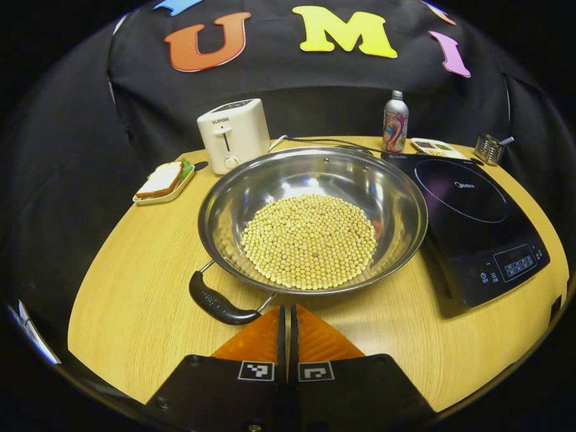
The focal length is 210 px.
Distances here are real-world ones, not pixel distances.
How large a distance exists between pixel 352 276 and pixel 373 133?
0.635 meters

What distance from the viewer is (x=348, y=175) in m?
0.276

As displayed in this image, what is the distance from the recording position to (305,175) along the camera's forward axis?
0.294 m

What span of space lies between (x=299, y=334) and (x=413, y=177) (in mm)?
279

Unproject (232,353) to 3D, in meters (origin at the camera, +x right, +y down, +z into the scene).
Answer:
(-0.029, 0.079, 0.079)

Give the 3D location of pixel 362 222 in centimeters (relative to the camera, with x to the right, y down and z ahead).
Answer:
(9.4, 0.9, 24.3)

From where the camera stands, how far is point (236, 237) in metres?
0.236

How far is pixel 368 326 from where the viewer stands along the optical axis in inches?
5.96

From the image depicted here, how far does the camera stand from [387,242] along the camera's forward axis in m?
0.204

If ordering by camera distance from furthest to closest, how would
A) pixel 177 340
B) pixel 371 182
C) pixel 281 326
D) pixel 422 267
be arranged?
pixel 371 182, pixel 422 267, pixel 177 340, pixel 281 326

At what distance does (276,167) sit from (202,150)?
16.77 inches

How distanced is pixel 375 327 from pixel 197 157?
617 mm

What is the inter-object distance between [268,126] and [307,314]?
647mm

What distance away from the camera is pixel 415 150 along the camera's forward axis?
0.439m

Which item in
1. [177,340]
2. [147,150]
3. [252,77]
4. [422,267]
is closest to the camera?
[177,340]

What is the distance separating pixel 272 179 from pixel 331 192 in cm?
8.6

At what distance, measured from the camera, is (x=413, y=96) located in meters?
0.491

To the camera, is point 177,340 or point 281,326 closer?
point 281,326

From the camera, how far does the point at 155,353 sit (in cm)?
13.4

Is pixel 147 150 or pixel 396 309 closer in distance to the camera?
pixel 396 309

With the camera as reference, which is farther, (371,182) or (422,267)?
(371,182)

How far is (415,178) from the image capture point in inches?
9.96

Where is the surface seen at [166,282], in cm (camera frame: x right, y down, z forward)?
(-15.7, 9.5, 21.5)
